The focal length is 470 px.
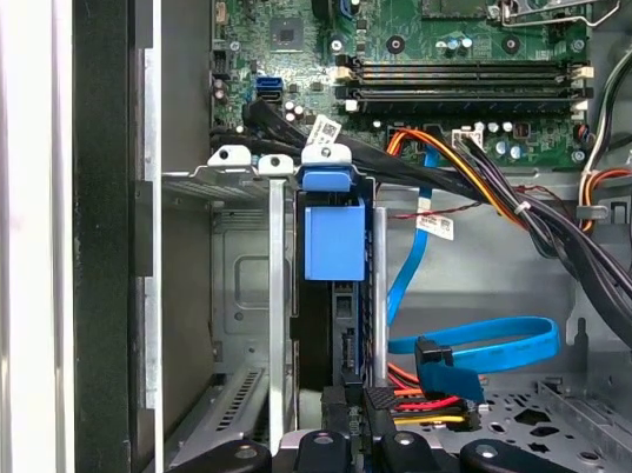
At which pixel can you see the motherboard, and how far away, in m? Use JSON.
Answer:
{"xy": [423, 47], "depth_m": 0.302}

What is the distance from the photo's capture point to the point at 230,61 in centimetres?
30.4

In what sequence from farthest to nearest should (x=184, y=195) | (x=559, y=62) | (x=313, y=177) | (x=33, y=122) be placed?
(x=33, y=122), (x=559, y=62), (x=184, y=195), (x=313, y=177)

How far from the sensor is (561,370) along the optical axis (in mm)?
317

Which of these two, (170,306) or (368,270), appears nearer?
(368,270)

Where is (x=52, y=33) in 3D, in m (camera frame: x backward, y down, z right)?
(-0.331, -0.145, -0.188)

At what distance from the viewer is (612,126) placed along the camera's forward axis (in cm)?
30.5

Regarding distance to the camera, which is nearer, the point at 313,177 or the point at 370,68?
the point at 313,177

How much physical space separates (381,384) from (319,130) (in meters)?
0.126

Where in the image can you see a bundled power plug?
(423, 393)

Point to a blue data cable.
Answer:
(505,353)

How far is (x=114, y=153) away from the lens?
15.1 centimetres

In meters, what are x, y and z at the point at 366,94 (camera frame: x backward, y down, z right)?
(-0.291, -0.089, 0.032)

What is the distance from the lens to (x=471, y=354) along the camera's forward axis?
0.186 m

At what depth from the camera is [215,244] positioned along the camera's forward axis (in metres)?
0.321

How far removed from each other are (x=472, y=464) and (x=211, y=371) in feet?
0.767

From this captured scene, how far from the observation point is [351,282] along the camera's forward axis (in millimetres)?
170

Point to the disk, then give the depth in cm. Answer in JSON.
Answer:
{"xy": [334, 247], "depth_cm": 16.5}

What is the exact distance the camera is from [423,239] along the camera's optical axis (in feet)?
0.831

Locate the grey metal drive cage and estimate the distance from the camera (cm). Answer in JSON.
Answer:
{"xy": [240, 295], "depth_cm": 32.1}

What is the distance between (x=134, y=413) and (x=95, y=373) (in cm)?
1.8
